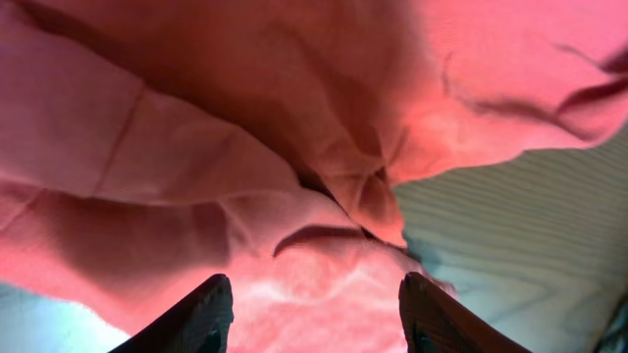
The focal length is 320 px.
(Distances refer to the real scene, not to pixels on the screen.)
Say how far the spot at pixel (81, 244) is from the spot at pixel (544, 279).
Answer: 29.0 cm
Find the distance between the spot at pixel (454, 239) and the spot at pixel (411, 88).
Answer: 9.5 cm
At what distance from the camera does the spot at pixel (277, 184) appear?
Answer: 11.1 cm
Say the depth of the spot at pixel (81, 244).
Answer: 9.2 cm
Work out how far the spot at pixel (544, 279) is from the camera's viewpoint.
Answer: 24.1 cm
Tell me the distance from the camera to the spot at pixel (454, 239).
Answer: 17.6 cm
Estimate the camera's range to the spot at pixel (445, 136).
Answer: 14.0 cm
